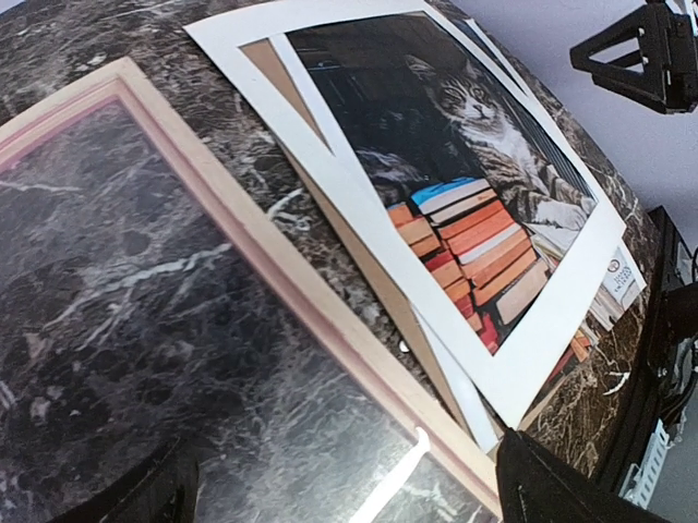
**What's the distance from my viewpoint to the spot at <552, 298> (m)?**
The camera is 0.273 meters from the spot at <552, 298>.

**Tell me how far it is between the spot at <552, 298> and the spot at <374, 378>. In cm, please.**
Approximately 17.5 centimeters.

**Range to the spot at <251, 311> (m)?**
Looks like 0.203 meters.

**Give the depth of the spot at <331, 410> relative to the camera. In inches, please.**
The depth is 7.7 inches.

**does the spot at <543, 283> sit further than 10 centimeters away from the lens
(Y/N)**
Y.

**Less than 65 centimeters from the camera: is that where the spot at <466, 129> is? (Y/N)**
Y.

